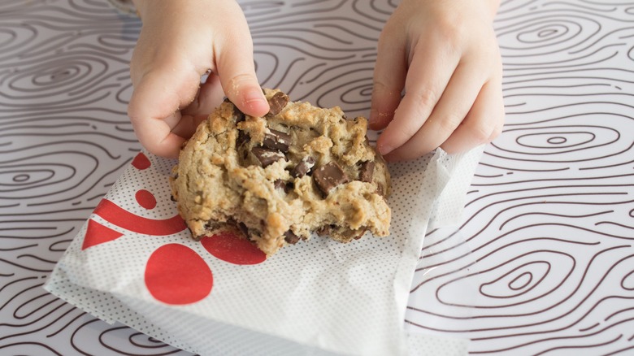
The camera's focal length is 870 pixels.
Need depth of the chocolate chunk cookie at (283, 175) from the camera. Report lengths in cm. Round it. ~36 cm
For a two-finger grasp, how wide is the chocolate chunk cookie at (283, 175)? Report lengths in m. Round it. ~0.09 m
